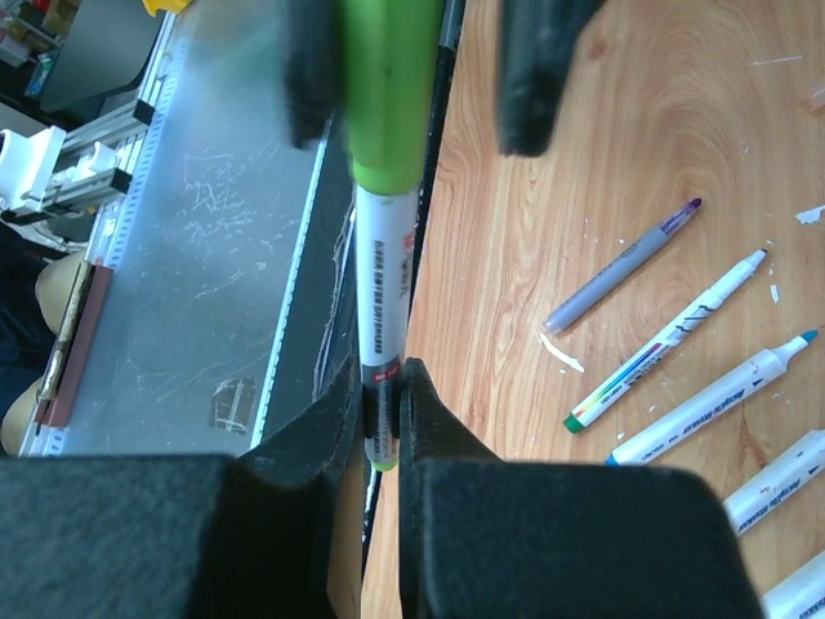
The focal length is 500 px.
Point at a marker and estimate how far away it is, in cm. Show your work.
Position in the image: (709, 302)
Endpoints: (569, 428), (766, 250)
Size in the image = sqrt((766 - 569)**2 + (428 - 250)**2) = 266 px
Physical size ~ 13.0 cm
Distance = focal length * physical size / size in the image = 500 * 13.0 / 266 = 24.4 cm
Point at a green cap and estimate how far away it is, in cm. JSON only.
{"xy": [571, 422], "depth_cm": 26.6}
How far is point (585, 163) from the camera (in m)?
0.315
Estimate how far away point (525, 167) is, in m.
0.340
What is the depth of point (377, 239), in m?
0.088
